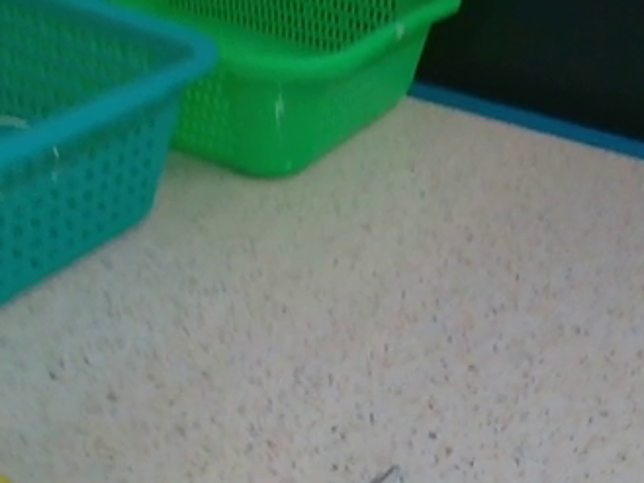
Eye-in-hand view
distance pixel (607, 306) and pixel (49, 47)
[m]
0.367 m

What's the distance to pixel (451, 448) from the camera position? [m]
0.331 m

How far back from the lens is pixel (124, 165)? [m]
0.406 m

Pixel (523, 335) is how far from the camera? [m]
0.396 m

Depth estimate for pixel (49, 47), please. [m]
0.479 m

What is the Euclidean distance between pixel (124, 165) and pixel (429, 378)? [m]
0.192 m

